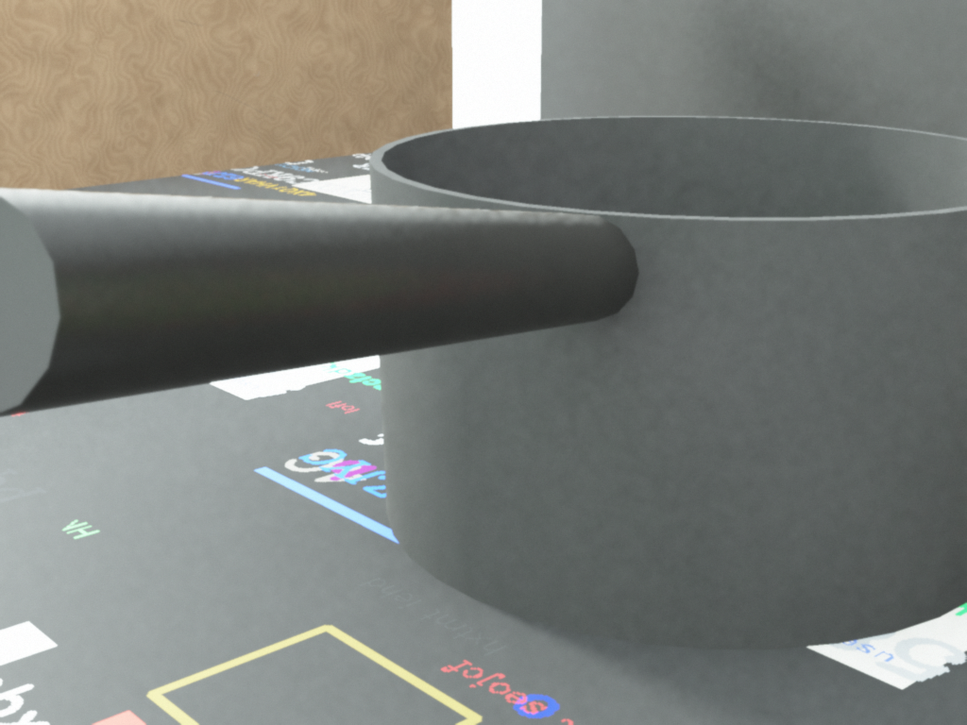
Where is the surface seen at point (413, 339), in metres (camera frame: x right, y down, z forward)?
(-0.010, -0.003, 0.198)

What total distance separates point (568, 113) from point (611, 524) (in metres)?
0.849

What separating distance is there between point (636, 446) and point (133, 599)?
0.409ft

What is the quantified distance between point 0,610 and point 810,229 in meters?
0.199

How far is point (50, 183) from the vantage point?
2.793 ft

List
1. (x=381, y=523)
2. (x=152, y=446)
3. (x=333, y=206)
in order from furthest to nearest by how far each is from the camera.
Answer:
(x=152, y=446)
(x=381, y=523)
(x=333, y=206)

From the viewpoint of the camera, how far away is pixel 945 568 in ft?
1.023

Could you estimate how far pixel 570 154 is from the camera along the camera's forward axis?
0.428m

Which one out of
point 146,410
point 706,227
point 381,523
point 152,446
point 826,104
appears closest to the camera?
point 706,227

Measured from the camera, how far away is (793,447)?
0.287 meters

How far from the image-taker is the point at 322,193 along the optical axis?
33.33 inches

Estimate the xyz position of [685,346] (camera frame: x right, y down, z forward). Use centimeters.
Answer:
(4.1, -0.3, 28.1)

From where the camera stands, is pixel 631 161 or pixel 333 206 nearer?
pixel 333 206

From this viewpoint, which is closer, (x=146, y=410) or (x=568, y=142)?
(x=568, y=142)

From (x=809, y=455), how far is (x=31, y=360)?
19.6 centimetres

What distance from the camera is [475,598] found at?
32.4 centimetres

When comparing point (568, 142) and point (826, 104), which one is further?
point (826, 104)

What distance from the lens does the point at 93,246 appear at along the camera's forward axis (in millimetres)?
131

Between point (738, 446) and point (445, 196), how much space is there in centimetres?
8.2

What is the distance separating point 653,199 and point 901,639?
0.177 m

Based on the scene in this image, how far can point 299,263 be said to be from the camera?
0.162 metres

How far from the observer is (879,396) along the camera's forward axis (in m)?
0.287

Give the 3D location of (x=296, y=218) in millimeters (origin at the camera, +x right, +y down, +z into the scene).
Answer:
(-23, -17, 168)
